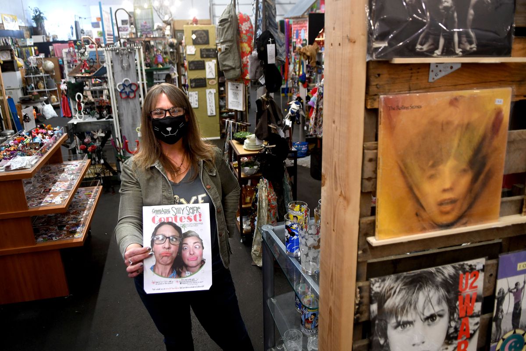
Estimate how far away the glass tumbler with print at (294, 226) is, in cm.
173.9
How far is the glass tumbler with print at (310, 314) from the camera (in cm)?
166.5
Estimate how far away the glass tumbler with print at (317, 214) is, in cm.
170.7
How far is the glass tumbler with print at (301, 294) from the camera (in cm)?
163.4
